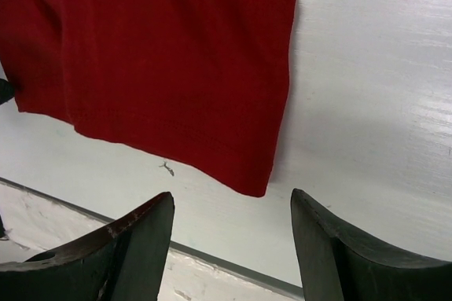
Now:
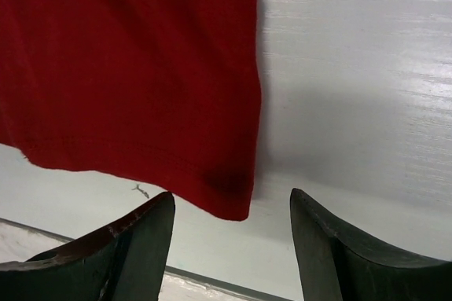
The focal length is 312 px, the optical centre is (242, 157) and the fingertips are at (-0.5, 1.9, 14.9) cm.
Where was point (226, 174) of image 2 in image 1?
[249, 153]
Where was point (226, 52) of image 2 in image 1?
[264, 46]
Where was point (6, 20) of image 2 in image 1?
[83, 5]
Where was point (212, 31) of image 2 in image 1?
[255, 28]
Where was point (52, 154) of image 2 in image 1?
[97, 124]
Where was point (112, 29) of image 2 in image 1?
[169, 19]
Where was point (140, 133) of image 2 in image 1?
[178, 112]
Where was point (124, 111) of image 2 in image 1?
[167, 92]
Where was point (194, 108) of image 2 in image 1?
[230, 92]
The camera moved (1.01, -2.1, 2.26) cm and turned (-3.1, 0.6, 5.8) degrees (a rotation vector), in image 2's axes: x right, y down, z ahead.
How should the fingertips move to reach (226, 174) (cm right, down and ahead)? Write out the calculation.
Same point in image 1: (249, 153)
Lens distortion: small
Without the rotation = (249, 153) rotated by (3.1, -0.6, -5.8) degrees = (244, 136)
Disparity in y = 136 - 174 = -38 px
Pixels from centre = 136 - 157 = -21 px
Depth = (focal length · move down - pixels from centre · move ahead) / disparity = (312 · (-2.1) - (-21) · 2.26) / (-38) = (-655.2 - (-47.46)) / (-38) = -607.74 / (-38) = 16.0 cm
Right of the camera = (x - centre x) · depth / focal length = (226 - 242) · 16.0 / 312 = -0.8 cm
Down from the camera = (y - centre y) · depth / focal length = (174 - 157) · 16.0 / 312 = 0.9 cm
From the fingertips = (right, down, depth) - fingertips = (-0.8, 0.9, 16.0) - (-0.5, 1.9, 14.9) = (-0.3, -1.0, 1.1) cm
Between the fingers? no
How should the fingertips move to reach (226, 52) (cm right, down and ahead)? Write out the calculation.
Same point in image 1: (264, 46)
Lens distortion: small
Without the rotation = (264, 46) rotated by (3.1, -0.6, -5.8) degrees = (249, 25)
Disparity in y = 25 - 52 = -27 px
Pixels from centre = 25 - 157 = -132 px
Depth = (focal length · move down - pixels from centre · move ahead) / disparity = (312 · (-2.1) - (-132) · 2.26) / (-27) = (-655.2 - (-298.32)) / (-27) = -356.88 / (-27) = 13.2 cm
Right of the camera = (x - centre x) · depth / focal length = (226 - 242) · 13.2 / 312 = -0.7 cm
Down from the camera = (y - centre y) · depth / focal length = (52 - 157) · 13.2 / 312 = -4.4 cm
From the fingertips = (right, down, depth) - fingertips = (-0.7, -4.4, 13.2) - (-0.5, 1.9, 14.9) = (-0.2, -6.3, -1.7) cm
Between the fingers? no
